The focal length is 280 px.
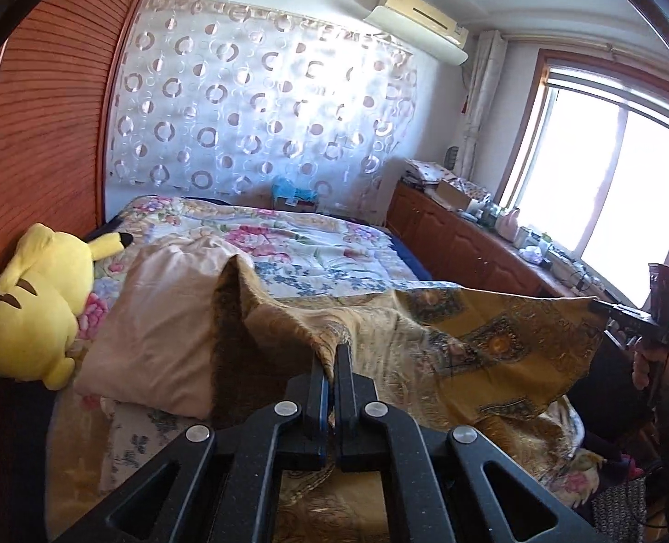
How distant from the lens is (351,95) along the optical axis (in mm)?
1762

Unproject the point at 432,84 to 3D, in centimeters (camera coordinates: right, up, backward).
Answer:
(80.7, 155.5, -187.1)

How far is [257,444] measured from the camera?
0.06m

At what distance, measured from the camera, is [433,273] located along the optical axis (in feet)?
6.20

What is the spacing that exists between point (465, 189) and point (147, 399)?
211.1cm

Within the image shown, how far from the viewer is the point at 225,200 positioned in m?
1.87

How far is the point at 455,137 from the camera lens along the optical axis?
6.963ft

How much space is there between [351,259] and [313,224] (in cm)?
32.1

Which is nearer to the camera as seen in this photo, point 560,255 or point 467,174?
point 560,255

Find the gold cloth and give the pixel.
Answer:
(477,343)

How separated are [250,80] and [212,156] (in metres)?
0.57

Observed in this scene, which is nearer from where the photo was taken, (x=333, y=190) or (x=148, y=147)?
(x=148, y=147)

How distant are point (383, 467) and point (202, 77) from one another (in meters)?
2.03

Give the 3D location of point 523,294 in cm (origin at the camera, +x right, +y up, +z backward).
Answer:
(100.4, -11.2, -126.1)

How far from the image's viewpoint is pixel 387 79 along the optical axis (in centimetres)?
175.5

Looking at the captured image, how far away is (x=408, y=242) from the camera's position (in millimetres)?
2150

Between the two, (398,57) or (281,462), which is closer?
(281,462)

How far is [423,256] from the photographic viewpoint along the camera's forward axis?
6.539 ft
